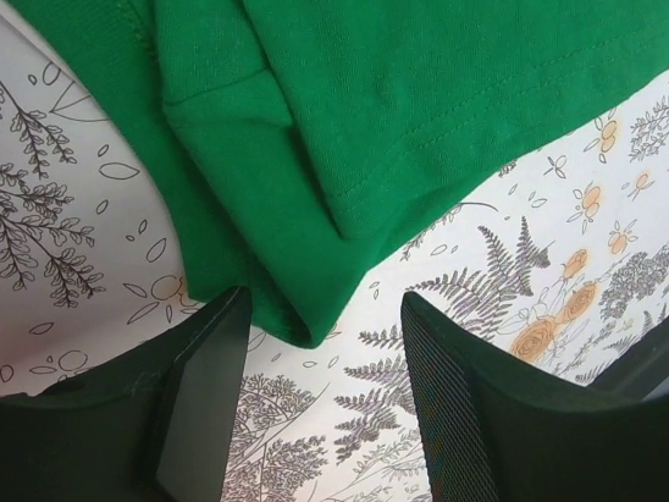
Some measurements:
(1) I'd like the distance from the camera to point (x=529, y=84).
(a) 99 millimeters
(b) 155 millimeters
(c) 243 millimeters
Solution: b
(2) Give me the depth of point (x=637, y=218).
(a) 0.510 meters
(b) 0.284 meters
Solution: b
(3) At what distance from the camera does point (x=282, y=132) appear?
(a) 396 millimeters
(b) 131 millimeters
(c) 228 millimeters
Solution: b
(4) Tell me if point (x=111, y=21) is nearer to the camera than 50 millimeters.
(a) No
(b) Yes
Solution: a
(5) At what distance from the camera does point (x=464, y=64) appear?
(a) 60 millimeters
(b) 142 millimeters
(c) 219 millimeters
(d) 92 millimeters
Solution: b
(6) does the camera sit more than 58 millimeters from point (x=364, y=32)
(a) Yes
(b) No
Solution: a
